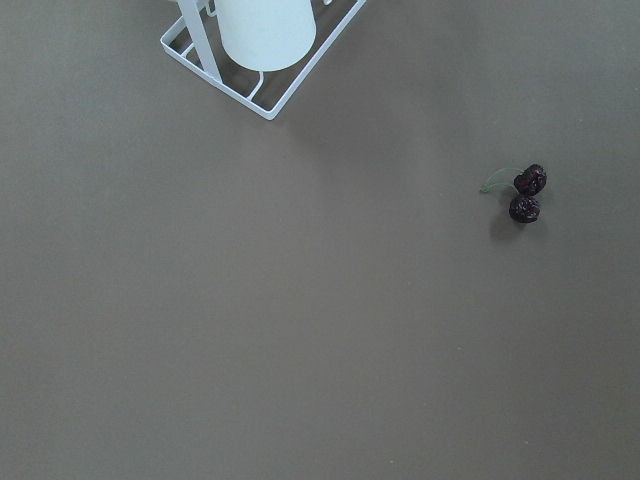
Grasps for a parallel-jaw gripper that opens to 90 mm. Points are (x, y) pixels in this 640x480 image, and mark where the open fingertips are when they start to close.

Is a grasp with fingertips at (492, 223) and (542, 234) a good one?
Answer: No

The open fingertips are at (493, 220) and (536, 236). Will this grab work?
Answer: No

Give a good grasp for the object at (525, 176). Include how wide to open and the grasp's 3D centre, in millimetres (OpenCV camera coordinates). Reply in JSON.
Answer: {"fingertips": [[498, 190], [548, 202]], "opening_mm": 45, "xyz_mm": [184, -42, 422]}

